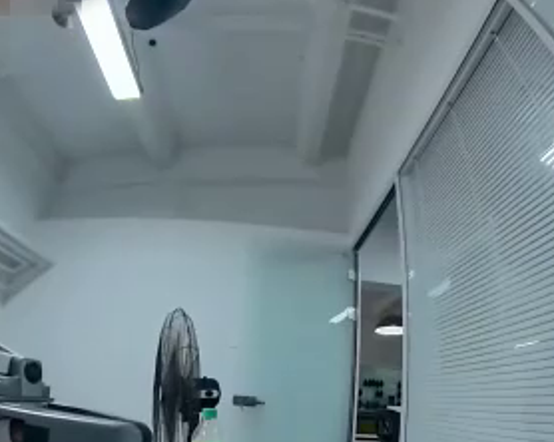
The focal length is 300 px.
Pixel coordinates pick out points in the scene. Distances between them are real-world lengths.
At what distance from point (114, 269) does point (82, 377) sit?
0.953 metres

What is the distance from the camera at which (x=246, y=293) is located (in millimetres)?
2316

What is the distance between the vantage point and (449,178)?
4.143ft

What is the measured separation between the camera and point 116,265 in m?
2.442

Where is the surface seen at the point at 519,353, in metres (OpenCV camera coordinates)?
(0.678, 0.308, 0.649)

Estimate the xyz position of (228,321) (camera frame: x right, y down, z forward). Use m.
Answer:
(-0.376, 0.750, 2.189)

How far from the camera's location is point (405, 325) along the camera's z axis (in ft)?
4.491

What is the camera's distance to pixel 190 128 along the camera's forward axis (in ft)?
10.017

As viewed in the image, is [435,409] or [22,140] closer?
[435,409]

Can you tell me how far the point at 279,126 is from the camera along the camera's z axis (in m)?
3.068

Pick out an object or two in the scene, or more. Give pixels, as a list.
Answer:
- standing fan (172,385)

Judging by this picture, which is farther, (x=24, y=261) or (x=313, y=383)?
(x=24, y=261)

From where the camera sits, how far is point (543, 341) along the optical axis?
58.5cm

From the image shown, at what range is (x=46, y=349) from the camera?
6.657 feet

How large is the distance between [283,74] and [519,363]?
102.08 inches

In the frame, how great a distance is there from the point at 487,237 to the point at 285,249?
1.744 metres

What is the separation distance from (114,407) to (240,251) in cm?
162.1

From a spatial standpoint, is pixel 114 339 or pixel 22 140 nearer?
pixel 114 339
